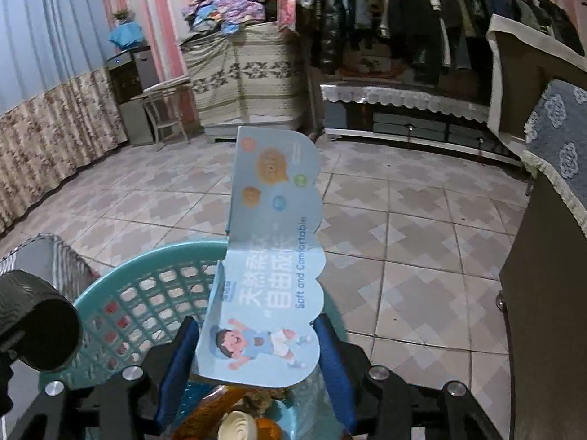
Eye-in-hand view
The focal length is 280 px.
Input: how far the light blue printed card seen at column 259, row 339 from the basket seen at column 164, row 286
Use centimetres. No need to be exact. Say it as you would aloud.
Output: nineteen centimetres
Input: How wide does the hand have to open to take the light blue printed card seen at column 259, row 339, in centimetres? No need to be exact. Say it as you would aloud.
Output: five centimetres
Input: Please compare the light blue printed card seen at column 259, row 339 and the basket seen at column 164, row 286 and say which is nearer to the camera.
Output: the light blue printed card
